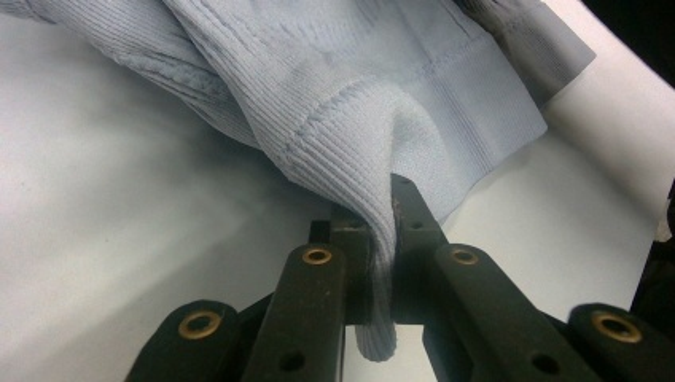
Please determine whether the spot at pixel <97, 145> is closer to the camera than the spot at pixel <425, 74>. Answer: Yes
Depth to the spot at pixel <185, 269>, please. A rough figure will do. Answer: Around 11 cm
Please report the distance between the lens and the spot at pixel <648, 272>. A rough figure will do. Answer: Around 19 cm
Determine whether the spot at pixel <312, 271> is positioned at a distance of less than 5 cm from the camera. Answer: No
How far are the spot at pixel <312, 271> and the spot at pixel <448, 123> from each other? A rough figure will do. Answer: Around 13 cm
